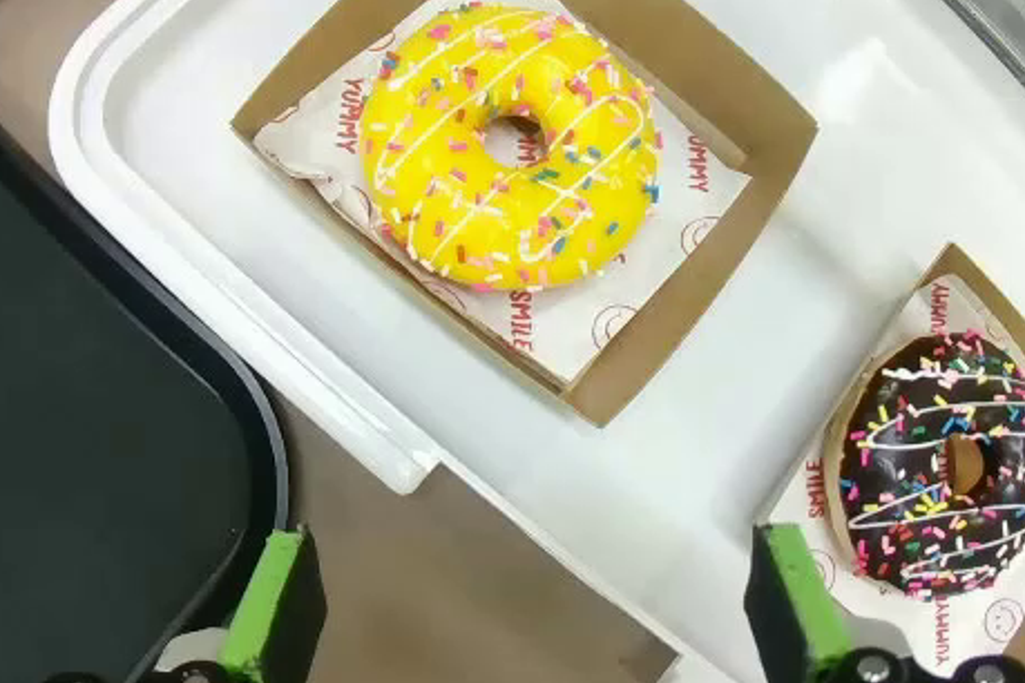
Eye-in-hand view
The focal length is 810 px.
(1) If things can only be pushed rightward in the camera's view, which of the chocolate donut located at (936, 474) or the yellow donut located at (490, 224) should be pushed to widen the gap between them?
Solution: the chocolate donut
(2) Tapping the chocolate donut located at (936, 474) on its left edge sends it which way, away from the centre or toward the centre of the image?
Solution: away from the centre
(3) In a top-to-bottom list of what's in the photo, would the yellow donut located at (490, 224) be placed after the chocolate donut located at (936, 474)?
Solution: no
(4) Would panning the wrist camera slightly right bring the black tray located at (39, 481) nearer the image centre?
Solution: no
